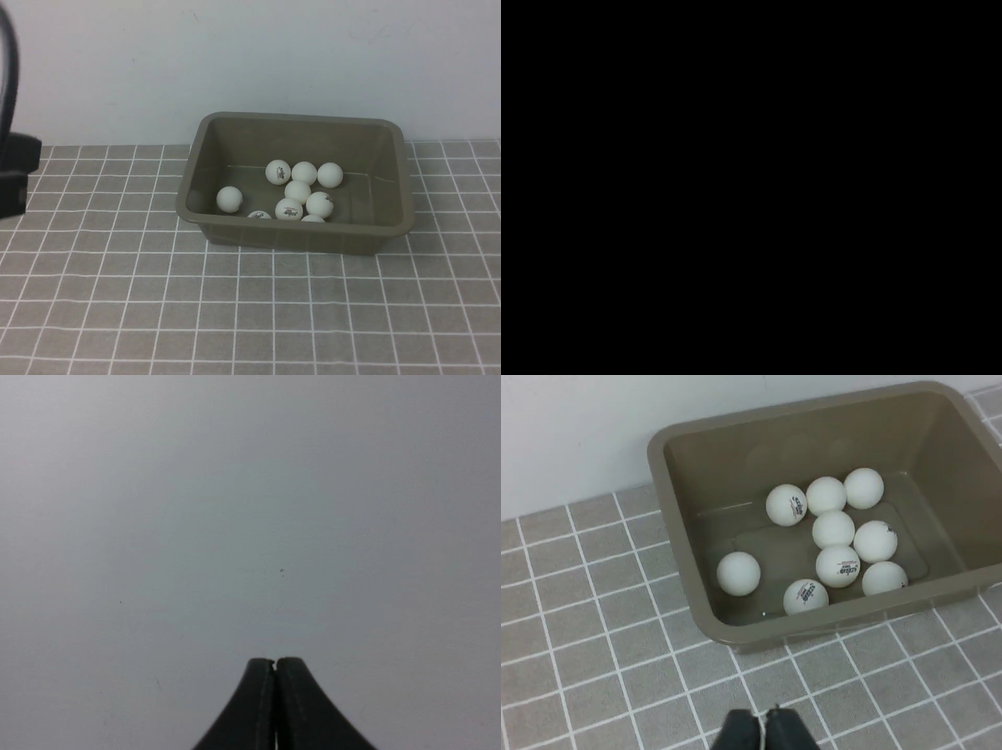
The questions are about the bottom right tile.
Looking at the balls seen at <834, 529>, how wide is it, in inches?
Approx. 1.6 inches.
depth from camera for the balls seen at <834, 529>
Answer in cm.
Approx. 53.9 centimetres.
